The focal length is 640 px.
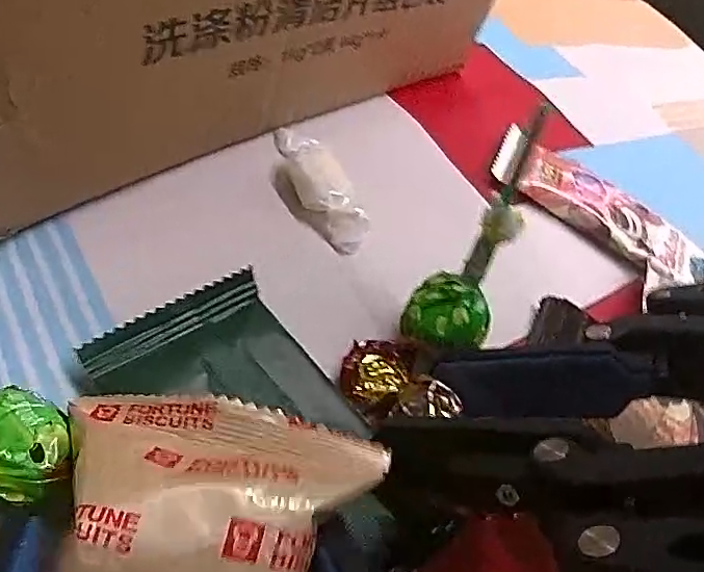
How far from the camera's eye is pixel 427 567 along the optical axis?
0.147 metres

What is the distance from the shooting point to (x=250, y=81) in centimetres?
19.5

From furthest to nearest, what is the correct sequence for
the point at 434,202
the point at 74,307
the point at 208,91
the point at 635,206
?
the point at 635,206 > the point at 434,202 > the point at 208,91 > the point at 74,307

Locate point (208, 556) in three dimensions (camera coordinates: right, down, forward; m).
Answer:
(-0.022, 0.045, 0.097)

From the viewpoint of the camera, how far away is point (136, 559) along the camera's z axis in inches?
3.71

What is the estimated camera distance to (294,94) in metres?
0.217

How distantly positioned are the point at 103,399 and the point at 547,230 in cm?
18.1

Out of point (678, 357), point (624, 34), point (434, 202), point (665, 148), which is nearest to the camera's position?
point (678, 357)

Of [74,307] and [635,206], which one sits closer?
[74,307]

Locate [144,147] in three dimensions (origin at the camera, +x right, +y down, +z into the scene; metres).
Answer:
(-0.061, -0.043, 0.183)

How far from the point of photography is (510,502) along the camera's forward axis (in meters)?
0.118

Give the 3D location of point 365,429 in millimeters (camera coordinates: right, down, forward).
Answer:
(4, 35, 155)

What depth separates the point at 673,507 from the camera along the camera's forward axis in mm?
94

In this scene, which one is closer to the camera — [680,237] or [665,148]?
[680,237]

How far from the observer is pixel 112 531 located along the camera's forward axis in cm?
9.5

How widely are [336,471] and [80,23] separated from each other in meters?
0.115

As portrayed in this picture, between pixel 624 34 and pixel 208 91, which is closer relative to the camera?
pixel 208 91

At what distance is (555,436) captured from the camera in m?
0.119

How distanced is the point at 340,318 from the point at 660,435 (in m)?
0.106

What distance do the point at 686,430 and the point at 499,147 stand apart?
140 millimetres

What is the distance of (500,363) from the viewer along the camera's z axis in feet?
0.518

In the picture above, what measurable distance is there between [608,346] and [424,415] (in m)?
0.048

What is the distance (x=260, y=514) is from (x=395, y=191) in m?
0.148
